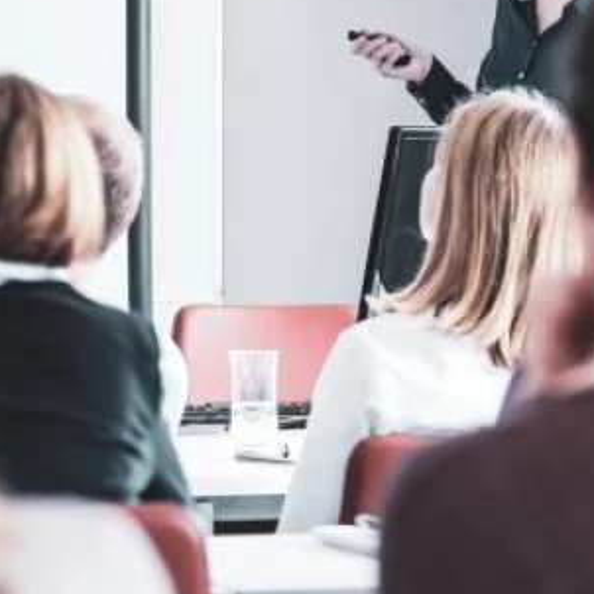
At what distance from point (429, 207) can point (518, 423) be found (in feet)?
10.9

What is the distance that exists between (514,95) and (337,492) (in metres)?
0.59

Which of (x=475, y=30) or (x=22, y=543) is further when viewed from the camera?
(x=475, y=30)

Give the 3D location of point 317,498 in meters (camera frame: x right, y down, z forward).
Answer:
(0.03, 0.28, 6.05)

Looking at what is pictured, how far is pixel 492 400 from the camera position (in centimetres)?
598

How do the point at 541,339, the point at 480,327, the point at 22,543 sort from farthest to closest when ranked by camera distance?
1. the point at 480,327
2. the point at 541,339
3. the point at 22,543

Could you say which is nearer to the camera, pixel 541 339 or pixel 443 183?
pixel 541 339

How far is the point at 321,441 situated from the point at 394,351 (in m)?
0.18

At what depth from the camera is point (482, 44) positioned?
37.5 ft

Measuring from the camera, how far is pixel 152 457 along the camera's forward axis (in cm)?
498

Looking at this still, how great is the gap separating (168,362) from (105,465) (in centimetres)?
215

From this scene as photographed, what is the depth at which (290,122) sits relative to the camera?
36.9 ft

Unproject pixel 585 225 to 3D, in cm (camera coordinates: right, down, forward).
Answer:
(19, -5, 298)

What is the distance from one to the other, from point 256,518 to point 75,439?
6.56 ft

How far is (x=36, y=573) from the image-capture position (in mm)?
2421

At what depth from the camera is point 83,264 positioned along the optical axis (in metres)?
4.94

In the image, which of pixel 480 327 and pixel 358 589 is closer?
pixel 358 589

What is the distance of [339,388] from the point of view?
19.5ft

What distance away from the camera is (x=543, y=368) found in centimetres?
342

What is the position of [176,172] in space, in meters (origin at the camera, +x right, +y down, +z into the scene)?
(-0.30, -0.31, 11.02)

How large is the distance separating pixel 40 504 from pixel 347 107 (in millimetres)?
8747

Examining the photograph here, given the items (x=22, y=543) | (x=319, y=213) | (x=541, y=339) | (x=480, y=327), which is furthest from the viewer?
(x=319, y=213)

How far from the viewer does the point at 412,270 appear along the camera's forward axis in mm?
7205
